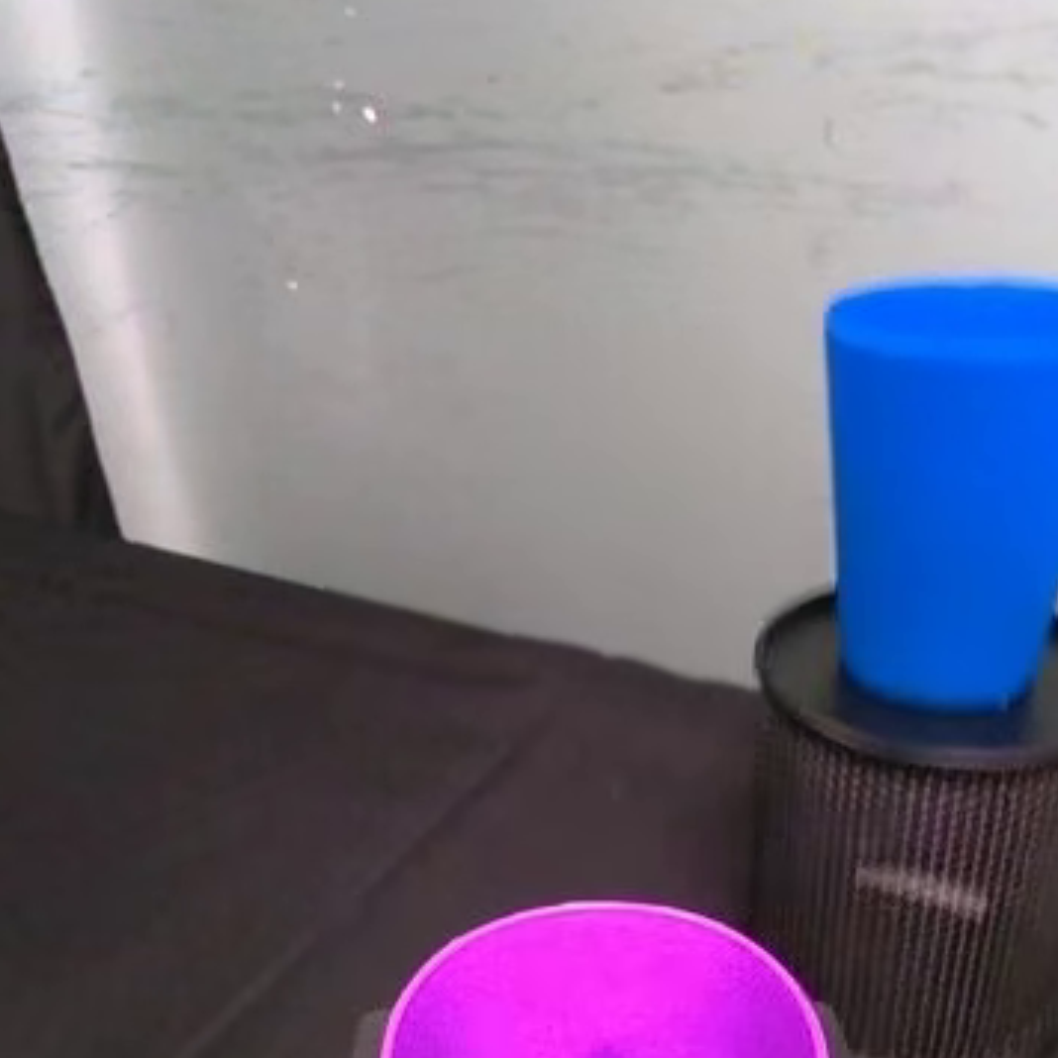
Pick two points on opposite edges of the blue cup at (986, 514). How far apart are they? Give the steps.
Real span ≈ 10.0 cm
Endpoints: (986, 280), (986, 708)
Span in the image = 708 - 280 = 428 px
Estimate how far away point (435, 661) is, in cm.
48.0
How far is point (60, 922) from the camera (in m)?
0.355
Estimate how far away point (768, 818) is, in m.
0.286
